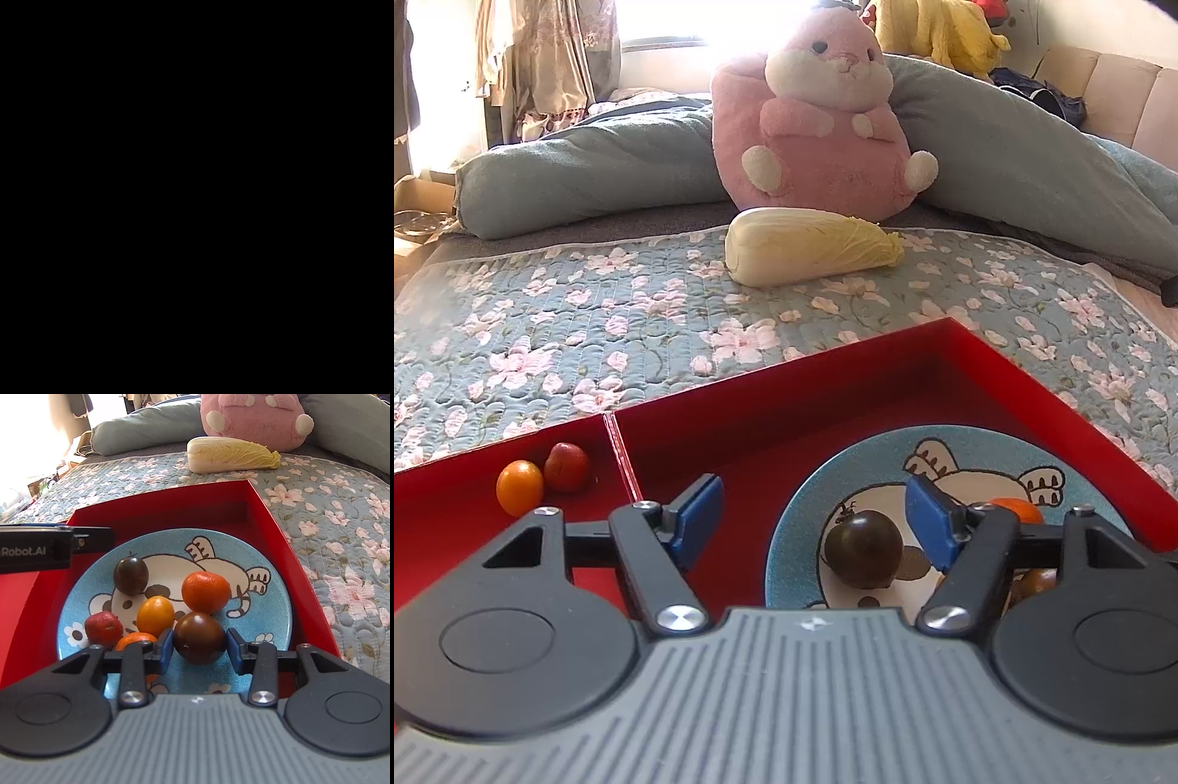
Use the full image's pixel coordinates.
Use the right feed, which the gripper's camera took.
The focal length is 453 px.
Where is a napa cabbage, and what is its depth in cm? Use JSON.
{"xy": [810, 253], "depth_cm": 45.0}
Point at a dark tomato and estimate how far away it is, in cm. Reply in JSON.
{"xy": [863, 547], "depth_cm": 19.4}
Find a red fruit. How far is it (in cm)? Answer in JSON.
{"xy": [566, 467], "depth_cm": 22.7}
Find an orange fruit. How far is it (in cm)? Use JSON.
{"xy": [518, 484], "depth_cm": 21.1}
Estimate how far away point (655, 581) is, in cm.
6.9
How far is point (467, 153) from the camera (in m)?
1.818
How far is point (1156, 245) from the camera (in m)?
0.594
